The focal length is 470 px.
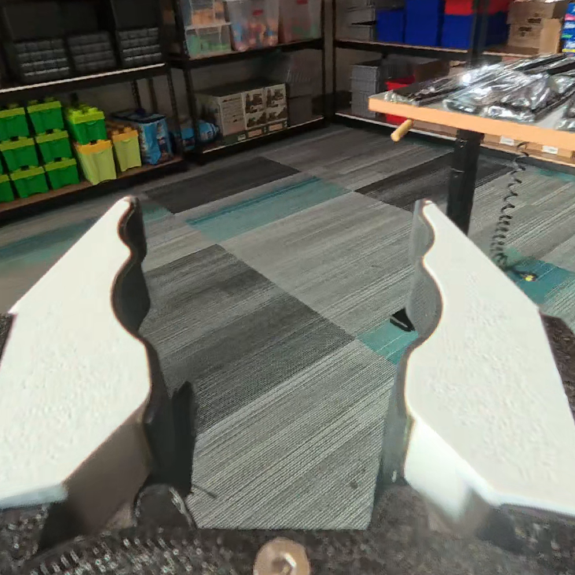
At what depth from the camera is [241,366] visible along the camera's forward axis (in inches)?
60.65

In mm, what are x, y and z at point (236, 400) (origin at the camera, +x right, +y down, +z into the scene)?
(-150, 322, 1418)

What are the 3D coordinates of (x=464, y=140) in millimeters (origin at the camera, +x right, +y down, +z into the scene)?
(551, -469, 1422)

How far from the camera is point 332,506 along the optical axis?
1.143m

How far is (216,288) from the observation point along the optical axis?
1.916 metres

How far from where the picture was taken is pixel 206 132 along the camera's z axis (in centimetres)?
312.4

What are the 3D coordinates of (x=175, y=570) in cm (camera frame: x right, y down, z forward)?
(-1.2, 3.0, 5.2)

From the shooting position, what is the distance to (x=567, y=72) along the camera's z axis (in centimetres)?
120.4

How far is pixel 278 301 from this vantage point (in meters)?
1.825

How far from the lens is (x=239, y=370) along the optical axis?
1.526 m

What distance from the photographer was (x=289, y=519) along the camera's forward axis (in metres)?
1.125

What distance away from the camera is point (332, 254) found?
208.8 cm
